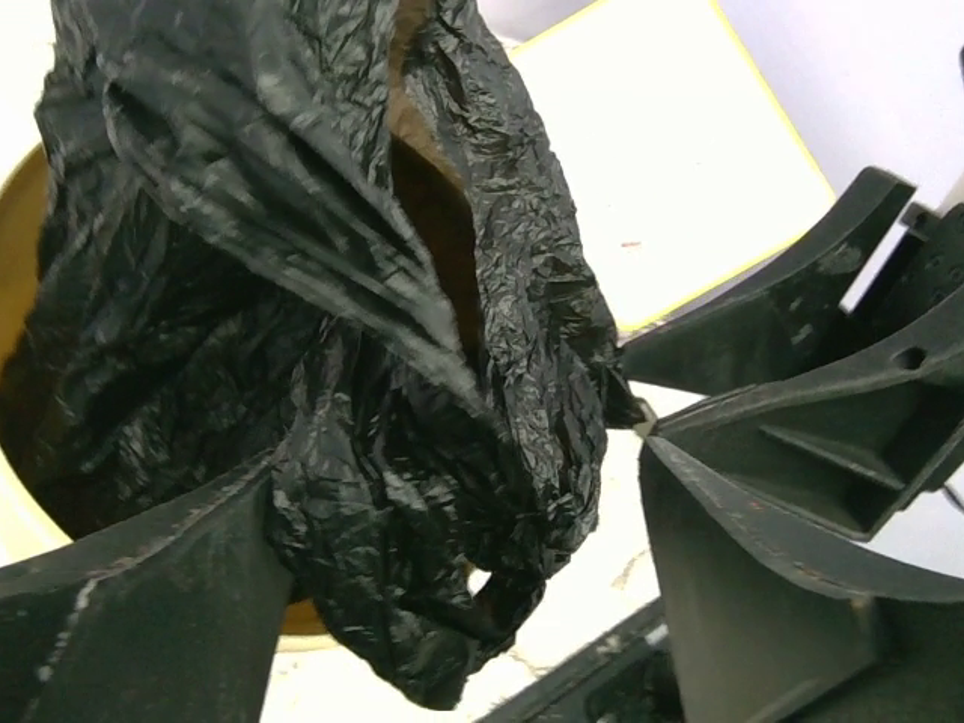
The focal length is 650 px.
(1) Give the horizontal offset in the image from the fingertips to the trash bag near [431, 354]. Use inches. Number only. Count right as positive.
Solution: -0.2
